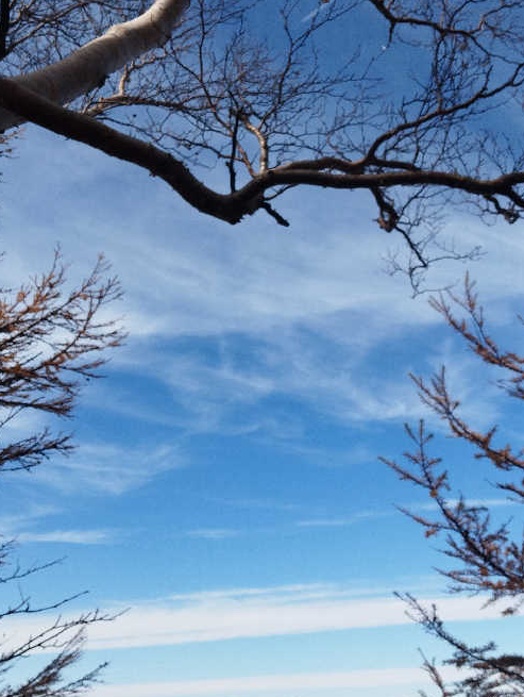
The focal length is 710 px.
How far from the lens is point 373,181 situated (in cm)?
340

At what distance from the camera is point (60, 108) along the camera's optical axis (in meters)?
2.78

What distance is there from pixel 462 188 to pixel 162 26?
1870 mm

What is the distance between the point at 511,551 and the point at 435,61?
6.70 meters

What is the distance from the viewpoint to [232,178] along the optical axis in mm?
3131

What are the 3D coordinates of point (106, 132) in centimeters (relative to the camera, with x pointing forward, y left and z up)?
(287, 63, 88)

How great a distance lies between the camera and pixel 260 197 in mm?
3302

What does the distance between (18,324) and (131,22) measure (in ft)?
10.7

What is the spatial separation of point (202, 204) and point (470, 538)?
6.66 meters

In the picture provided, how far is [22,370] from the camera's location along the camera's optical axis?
222 inches

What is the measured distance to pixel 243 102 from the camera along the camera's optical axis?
169 inches

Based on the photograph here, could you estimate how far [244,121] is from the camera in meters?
4.04

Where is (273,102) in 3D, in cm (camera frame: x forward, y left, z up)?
(424, -7, 148)

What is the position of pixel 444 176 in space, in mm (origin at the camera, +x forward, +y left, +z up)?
(3441, -894, 844)

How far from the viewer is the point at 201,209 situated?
10.6 ft

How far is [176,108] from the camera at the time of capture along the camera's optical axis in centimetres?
563

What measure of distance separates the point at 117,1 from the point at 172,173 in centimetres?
332

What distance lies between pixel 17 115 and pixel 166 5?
58.3 inches
